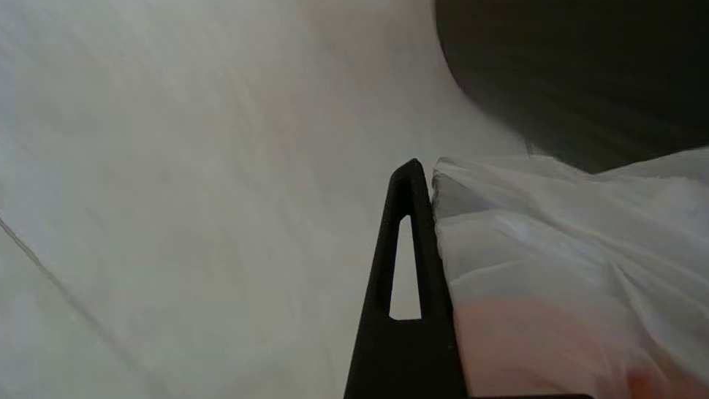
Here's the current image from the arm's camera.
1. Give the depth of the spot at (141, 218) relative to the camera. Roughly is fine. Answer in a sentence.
I'd estimate 291 mm.
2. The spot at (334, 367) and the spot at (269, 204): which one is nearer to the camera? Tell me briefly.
the spot at (269, 204)
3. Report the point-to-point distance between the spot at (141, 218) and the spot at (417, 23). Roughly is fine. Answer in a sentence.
It comes to 201 mm.
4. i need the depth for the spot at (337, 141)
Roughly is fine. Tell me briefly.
Around 296 mm.
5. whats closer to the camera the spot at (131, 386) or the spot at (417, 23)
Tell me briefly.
the spot at (417, 23)
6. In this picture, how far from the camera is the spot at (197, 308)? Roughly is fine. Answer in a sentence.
The depth is 318 mm.
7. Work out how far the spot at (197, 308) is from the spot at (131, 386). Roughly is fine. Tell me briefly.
Looks like 73 mm.
